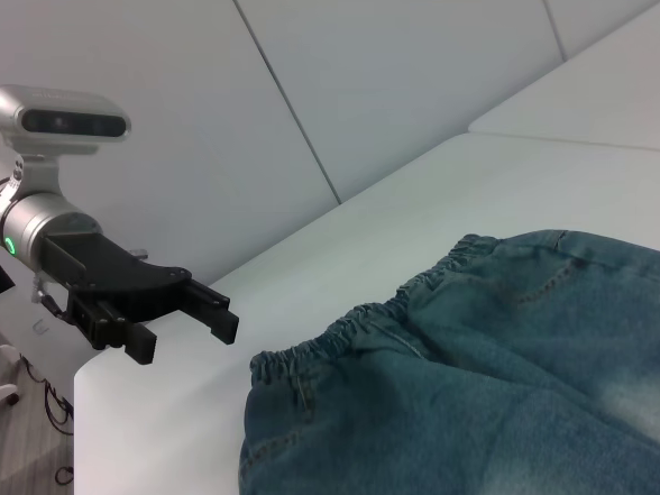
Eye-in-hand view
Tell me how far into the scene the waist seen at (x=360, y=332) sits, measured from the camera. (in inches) 20.7
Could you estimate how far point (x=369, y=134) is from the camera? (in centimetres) 89.2
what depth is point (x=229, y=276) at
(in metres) 0.865
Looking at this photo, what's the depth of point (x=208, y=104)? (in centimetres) 81.8
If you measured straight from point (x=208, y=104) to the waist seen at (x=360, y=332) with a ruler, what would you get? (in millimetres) 412
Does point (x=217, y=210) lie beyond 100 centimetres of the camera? No
